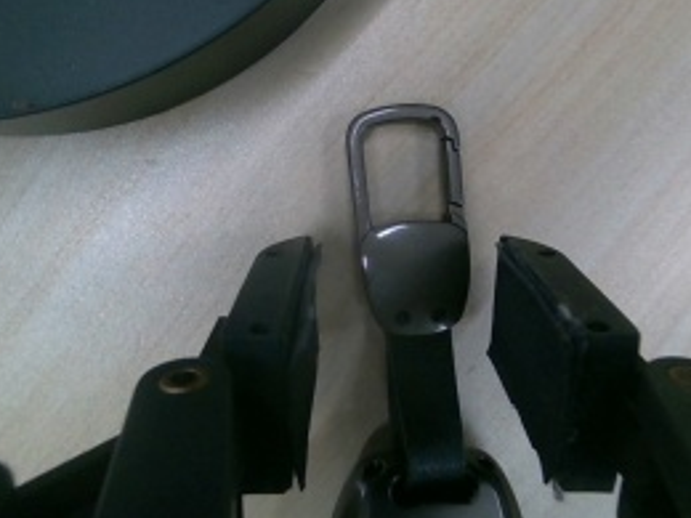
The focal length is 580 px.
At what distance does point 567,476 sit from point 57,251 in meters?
0.10

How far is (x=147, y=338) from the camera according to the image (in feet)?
0.37

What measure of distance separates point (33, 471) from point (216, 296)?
2.01 inches

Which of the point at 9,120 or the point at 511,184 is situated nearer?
the point at 9,120

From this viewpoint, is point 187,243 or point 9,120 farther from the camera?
point 187,243

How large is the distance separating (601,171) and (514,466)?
0.07m

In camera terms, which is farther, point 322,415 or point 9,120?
point 322,415

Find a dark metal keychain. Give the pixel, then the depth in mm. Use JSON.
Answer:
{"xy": [413, 277], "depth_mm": 92}

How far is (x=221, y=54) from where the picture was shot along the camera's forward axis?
89mm

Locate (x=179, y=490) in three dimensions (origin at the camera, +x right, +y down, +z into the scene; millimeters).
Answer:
(-14, 20, 50)

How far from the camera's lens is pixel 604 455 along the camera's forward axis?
7.3cm

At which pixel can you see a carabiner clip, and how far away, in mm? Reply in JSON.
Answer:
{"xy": [399, 160], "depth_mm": 112}

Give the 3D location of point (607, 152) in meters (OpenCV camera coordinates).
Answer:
(0.053, -0.022, 0.116)

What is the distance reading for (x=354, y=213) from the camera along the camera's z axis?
0.366ft

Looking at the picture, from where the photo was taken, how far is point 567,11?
111 mm

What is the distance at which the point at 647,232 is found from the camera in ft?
0.39

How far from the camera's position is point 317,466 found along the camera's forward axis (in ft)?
0.40

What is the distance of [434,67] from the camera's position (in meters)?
0.11

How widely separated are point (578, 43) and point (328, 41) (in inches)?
1.94
